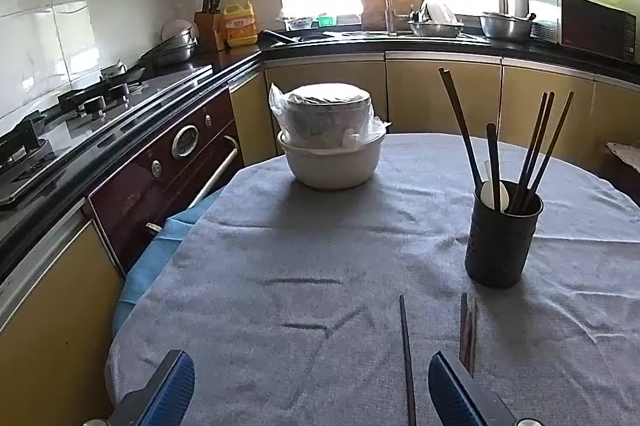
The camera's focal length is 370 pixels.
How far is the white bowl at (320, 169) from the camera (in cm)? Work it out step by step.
Real size ≈ 14.9 cm
Edges: (287, 160), (378, 160)
Size in pixels = 378 - 287 = 91 px
Distance = focal length · real size / size in pixels = 370 · 14.9 / 91 = 60.6 cm
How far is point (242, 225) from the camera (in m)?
0.541
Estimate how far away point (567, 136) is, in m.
1.097
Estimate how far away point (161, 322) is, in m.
0.399
